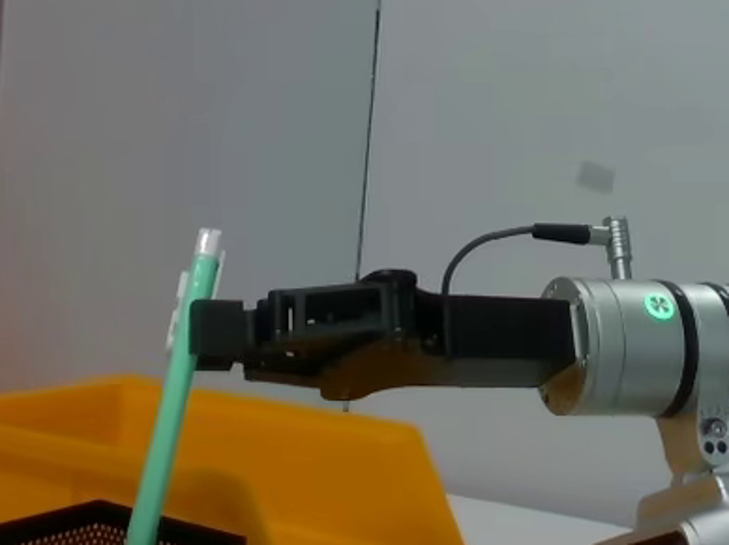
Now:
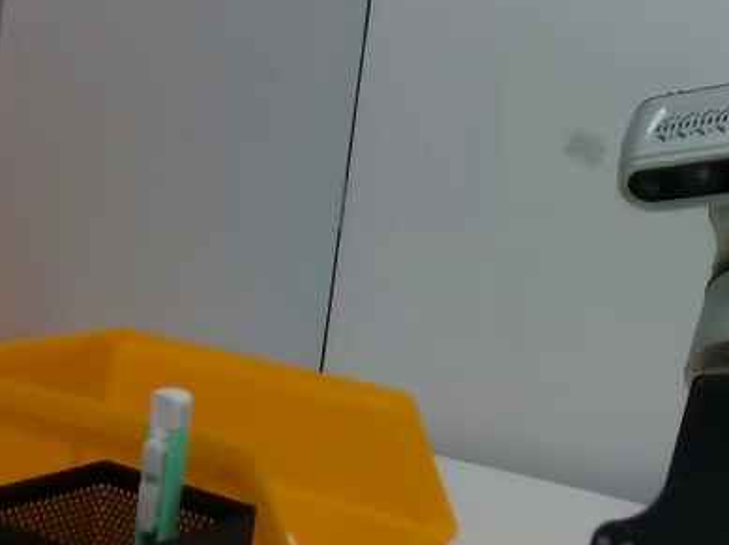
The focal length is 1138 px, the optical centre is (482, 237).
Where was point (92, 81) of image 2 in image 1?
[95, 132]
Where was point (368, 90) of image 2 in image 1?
[379, 132]
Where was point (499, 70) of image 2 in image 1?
[507, 104]
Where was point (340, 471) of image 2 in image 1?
[349, 506]
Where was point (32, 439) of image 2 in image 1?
[34, 484]
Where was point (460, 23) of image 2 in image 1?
[466, 61]
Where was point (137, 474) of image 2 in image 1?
[129, 512]
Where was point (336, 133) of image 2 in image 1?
[348, 176]
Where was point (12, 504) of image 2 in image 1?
[1, 544]
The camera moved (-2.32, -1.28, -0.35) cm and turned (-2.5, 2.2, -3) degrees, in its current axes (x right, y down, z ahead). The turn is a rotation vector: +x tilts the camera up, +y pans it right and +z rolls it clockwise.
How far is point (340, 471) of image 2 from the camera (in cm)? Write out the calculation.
Same point in image 1: (349, 506)
Lens distortion: small
With the camera's turn undone = (349, 506) rotated by (2.5, -2.2, 3) degrees = (293, 447)
Parallax in x = 293 - 340 = -47 px
Pixels from centre = 293 - 482 = -189 px
Depth = (focal length * move right - pixels from centre * move ahead) / parallax = (1138 * (-2.32) - (-189) * (-0.35)) / (-47) = (-2640.16 - 66.15) / (-47) = -2706.31 / (-47) = 57.6 cm
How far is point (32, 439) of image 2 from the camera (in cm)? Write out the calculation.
Same point in image 1: (34, 484)
Lens distortion: small
With the camera's turn undone = (34, 484) rotated by (2.5, -2.2, 3) degrees = (-25, 411)
Parallax in x = -25 - 32 = -57 px
Pixels from centre = -25 - 482 = -507 px
Depth = (focal length * move right - pixels from centre * move ahead) / parallax = (1138 * (-2.32) - (-507) * (-0.35)) / (-57) = (-2640.16 - 177.45) / (-57) = -2817.61 / (-57) = 49.4 cm
